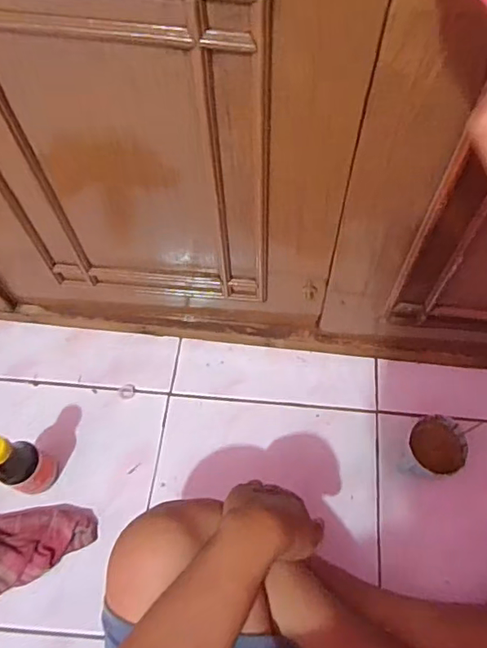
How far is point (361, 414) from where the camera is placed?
0.755 meters

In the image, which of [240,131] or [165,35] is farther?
[240,131]

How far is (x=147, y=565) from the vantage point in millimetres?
492

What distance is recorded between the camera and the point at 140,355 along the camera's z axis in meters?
0.812

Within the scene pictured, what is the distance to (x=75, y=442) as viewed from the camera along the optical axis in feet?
2.498

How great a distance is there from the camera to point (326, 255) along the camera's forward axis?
24.65 inches

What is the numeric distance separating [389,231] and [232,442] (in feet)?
1.241

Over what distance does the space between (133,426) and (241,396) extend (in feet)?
0.520

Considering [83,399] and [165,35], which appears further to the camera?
[83,399]

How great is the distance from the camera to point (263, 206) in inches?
21.66

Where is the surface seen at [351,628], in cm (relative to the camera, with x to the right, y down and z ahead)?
(11.0, 30.7, 52.7)

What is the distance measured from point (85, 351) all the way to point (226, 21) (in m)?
0.562

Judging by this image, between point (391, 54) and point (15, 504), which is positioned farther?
point (15, 504)

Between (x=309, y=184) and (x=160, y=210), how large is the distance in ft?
1.497

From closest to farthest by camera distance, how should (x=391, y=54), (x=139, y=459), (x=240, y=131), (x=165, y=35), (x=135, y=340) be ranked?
(x=391, y=54) → (x=165, y=35) → (x=240, y=131) → (x=139, y=459) → (x=135, y=340)

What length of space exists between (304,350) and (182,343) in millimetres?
189

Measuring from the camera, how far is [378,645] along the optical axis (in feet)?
1.711

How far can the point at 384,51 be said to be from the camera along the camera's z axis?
0.357m

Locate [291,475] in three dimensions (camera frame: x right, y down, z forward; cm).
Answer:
(6.9, 20.9, 72.3)

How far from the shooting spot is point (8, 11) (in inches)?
15.63

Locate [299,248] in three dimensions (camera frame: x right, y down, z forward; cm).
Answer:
(6.9, -9.1, 62.0)

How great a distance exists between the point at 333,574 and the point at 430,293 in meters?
0.340

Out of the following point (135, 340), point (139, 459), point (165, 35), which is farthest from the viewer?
point (135, 340)
